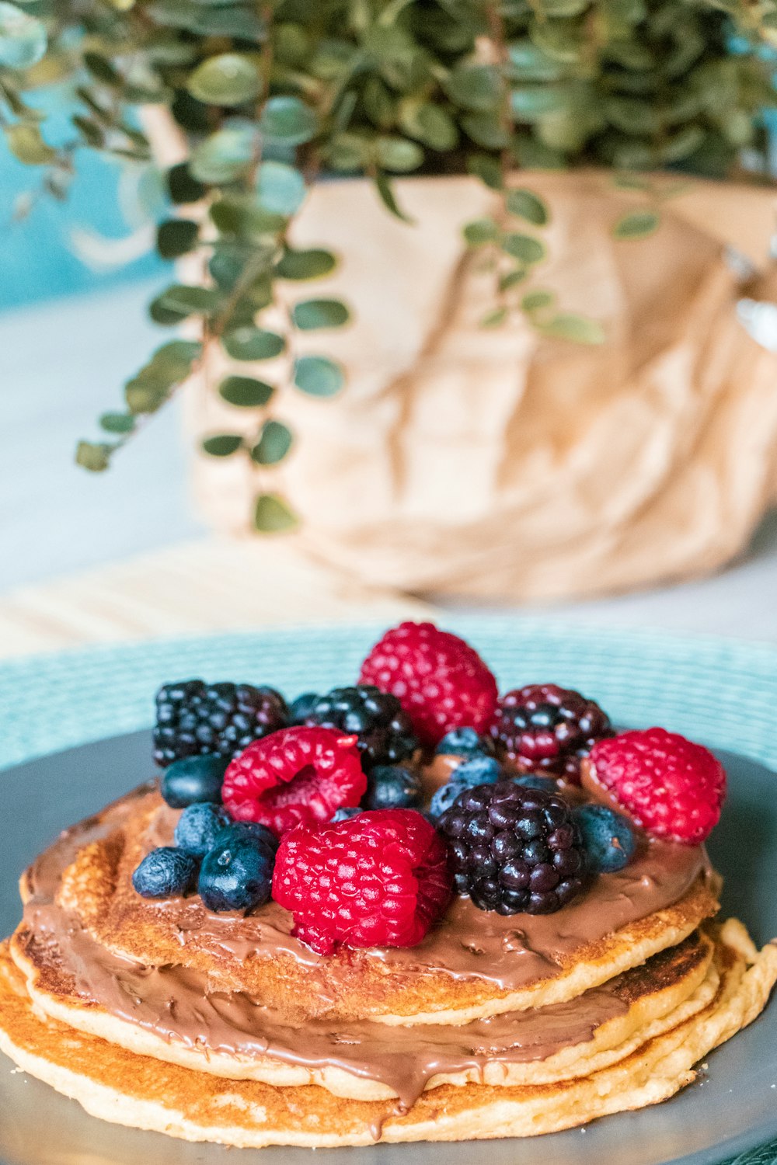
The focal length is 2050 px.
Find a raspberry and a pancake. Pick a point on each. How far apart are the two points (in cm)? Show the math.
Raspberry: at (364, 881), depth ≈ 26.1 cm
Pancake: at (360, 1043), depth ≈ 26.1 cm
Difference across the image ≈ 2.1 cm
Depth difference = 26.1 - 26.1 = 0.0 cm
Total distance = sqrt(difference across the image^2 + depth difference^2) = sqrt(2.1^2 + 0.0^2) = 2.1 cm
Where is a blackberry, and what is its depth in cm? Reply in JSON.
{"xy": [513, 848], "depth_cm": 26.5}
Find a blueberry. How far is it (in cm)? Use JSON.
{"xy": [237, 875], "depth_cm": 27.2}
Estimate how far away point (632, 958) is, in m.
0.274
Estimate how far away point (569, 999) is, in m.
0.269
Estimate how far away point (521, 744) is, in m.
0.301
